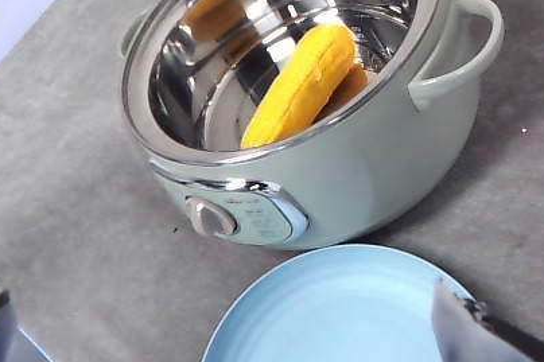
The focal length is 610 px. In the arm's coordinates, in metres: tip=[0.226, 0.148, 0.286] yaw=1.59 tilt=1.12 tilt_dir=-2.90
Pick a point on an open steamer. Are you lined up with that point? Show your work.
Open steamer: at (380, 162)
Going straight down, the gripper lands: below the image
Error right in the image ≈ 0.021 m
Error up in the image ≈ 0.189 m
Image right, in the arm's axes = (cos(yaw), sin(yaw)) = (cos(1.59), sin(1.59)) = (-0.019, 1.000)
Image up, in the arm's axes = (-sin(yaw), cos(yaw)) = (-1.000, -0.019)
Move = error right × image right + error up × image up = 0.021 × (-0.019, 1.000) + 0.189 × (-1.000, -0.019) = (-0.189, 0.017) m
Goal = tip + move = (0.226, 0.148) + (-0.189, 0.017) = (0.037, 0.165) m
Length of the move = √((-0.189)² + 0.017²) = 0.190 m
Lined up (within 0.02 m)? 0.190 ≥ 0.02, so no
